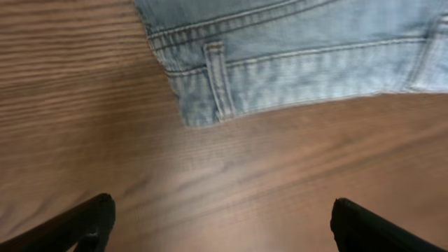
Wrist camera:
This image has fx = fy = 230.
The fingertips would draw even with the sky-blue garment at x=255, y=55 after a forward move of 85 millimetres.
The in-plane displacement between the gripper axis and the sky-blue garment amounts to 21 millimetres to the right and 48 millimetres up.
